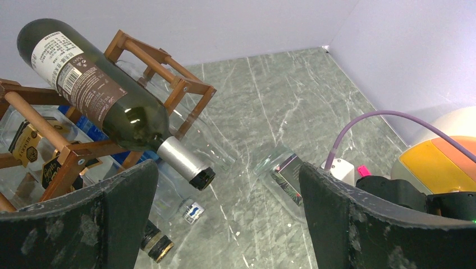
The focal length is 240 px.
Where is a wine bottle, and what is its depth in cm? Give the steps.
Location: (124, 110)
Opposite edges: (24, 26), (209, 182)
Span in the image = √((209 − 24)² + (182 − 26)²) = 242 px
True span ≈ 28.8 cm
Depth = focal length × true span / span in the image = 240 × 28.8 / 242 = 28.6 cm
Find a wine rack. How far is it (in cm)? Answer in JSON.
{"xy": [20, 96], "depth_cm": 26.5}
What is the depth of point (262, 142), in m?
0.596
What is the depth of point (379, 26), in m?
0.747
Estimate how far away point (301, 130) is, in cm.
64.7
